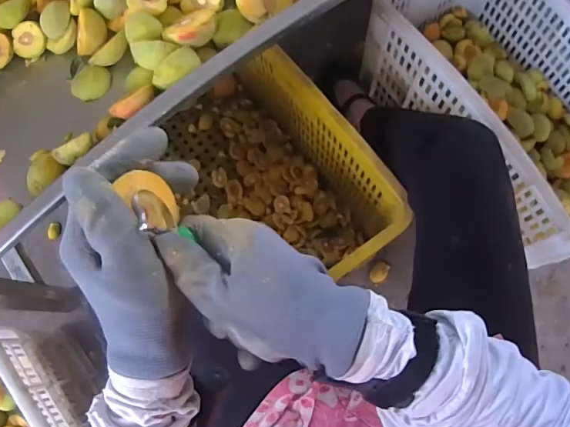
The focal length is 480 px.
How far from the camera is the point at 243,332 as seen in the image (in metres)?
0.257

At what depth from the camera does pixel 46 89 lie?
55.1 cm

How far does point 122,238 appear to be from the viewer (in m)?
0.244

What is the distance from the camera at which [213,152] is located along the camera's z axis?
3.066 feet

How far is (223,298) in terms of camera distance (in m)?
0.252

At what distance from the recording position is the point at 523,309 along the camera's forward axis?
1.522ft

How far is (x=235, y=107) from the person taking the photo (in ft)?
3.141

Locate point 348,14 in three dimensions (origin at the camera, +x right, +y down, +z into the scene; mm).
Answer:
(157, -451, 1006)

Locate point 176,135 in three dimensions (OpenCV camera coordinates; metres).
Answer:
(-0.218, -0.163, 0.952)

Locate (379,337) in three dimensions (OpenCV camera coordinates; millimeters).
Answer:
(53, 66, 252)

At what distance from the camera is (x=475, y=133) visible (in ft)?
1.526

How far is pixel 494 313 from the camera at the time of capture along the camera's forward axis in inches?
17.66

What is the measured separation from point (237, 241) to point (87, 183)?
0.292ft
